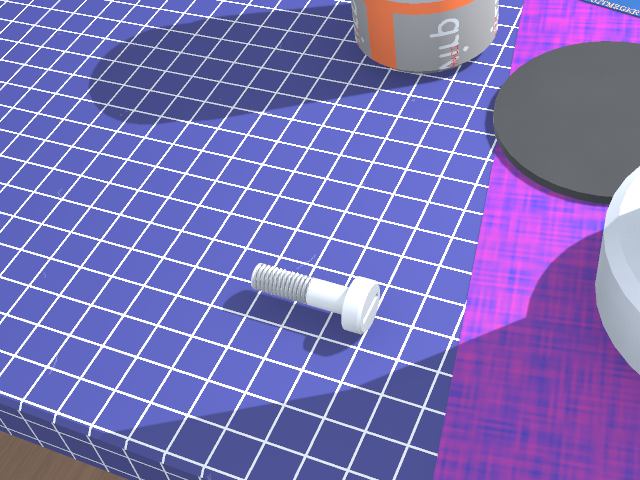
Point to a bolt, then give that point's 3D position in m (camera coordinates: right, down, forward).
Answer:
[323,294], at (0.001, 0.019, 0.318)

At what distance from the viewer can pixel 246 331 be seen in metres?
0.328

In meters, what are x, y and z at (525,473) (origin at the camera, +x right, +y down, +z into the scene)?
(0.062, 0.070, 0.280)

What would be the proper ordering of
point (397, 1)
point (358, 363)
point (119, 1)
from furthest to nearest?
point (119, 1)
point (397, 1)
point (358, 363)

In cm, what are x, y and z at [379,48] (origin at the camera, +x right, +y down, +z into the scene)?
(2.6, -8.3, 40.3)

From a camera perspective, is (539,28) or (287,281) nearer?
(287,281)

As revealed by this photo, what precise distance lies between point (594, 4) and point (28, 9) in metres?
0.282

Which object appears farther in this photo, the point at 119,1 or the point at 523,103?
the point at 119,1

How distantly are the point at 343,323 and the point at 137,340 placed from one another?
75 millimetres

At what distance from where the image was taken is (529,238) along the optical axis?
0.341m

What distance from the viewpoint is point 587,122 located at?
1.219ft

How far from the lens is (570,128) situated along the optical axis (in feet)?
1.215

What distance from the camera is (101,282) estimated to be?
352 millimetres

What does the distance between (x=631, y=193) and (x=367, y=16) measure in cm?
14.7

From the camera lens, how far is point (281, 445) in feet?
0.973

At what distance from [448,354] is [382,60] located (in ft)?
0.496

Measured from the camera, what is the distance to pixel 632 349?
0.951 ft

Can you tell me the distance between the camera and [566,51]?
402mm
